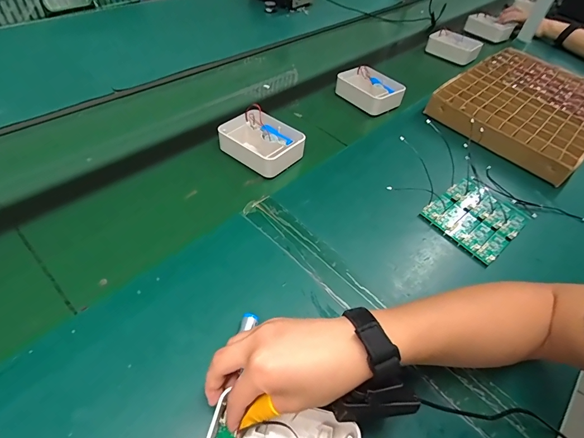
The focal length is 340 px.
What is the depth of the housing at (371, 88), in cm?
75.5
